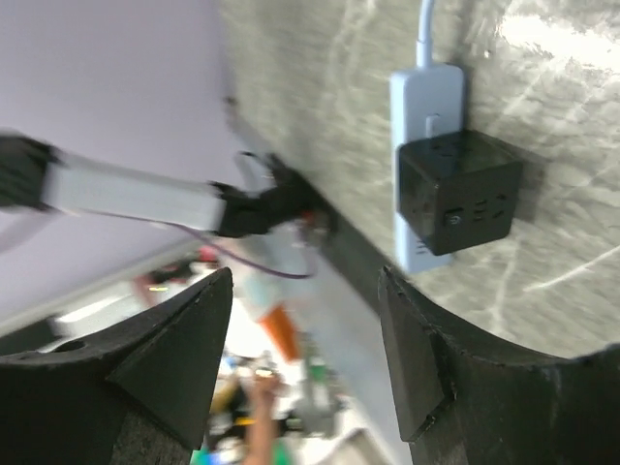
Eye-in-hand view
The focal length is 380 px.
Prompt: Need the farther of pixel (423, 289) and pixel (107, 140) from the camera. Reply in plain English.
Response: That would be pixel (107, 140).

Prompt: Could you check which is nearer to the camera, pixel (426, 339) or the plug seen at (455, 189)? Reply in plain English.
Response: Pixel (426, 339) is nearer.

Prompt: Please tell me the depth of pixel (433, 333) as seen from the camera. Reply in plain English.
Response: 0.084m from the camera.

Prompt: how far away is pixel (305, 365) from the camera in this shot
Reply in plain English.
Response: It's roughly 1.045m from the lens.

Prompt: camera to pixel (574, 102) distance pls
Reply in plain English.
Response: It's 0.208m away.

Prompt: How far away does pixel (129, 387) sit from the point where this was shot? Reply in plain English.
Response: About 0.071m from the camera.

